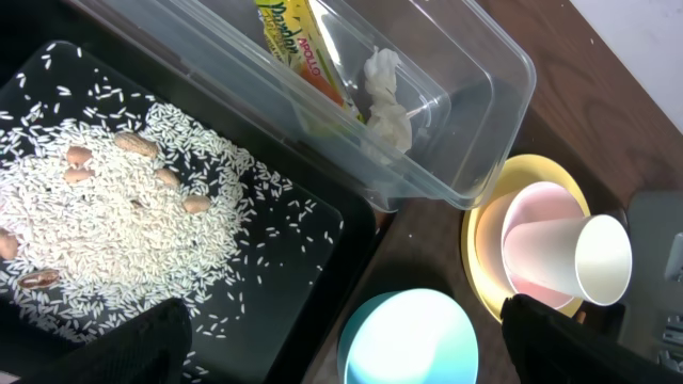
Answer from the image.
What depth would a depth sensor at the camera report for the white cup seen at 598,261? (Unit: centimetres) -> 30.5
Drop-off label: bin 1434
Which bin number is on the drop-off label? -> Bin 1434
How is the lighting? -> Bright, with some glare and shadows
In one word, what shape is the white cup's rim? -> Round
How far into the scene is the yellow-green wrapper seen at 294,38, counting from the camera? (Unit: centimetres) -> 27.1
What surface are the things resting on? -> They are on a dark brown wooden surface.
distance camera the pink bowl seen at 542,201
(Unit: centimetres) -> 33.9
